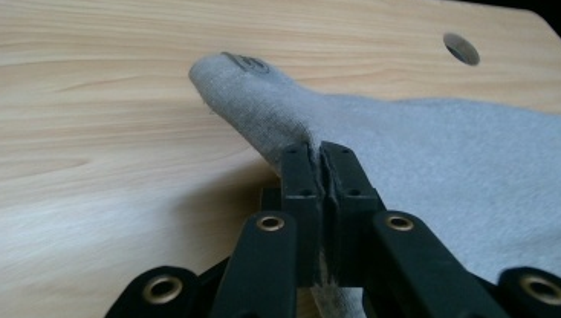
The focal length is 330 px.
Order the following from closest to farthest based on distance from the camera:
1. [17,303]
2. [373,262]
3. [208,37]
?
[373,262], [17,303], [208,37]

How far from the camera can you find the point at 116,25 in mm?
222

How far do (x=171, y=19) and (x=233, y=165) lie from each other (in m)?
0.125

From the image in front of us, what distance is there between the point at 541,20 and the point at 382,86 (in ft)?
1.326

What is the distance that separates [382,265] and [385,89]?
0.245m

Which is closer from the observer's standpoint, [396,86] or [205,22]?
[205,22]

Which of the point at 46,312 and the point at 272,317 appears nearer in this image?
the point at 272,317

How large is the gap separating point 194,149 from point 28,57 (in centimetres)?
10.9

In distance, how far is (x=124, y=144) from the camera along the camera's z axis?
0.185 meters

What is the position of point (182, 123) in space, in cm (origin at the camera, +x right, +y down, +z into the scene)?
(-6.0, -2.2, 20.4)

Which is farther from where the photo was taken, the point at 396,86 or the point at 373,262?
the point at 396,86

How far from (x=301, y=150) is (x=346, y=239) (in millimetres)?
36

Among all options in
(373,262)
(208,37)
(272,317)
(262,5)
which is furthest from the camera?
(262,5)

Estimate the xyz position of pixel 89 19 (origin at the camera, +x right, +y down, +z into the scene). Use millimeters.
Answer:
(-127, -93, 217)

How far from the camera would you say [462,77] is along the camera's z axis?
34.2cm

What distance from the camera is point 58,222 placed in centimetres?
15.6

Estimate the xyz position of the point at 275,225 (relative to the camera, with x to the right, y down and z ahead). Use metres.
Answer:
(-0.001, 0.014, 0.073)

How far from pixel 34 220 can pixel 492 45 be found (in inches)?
19.01

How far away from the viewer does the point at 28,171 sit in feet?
0.530

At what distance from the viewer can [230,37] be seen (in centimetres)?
25.3

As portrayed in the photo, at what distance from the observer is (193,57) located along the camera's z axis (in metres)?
0.232

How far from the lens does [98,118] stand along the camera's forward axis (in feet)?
0.612

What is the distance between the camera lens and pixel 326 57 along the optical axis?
281 mm
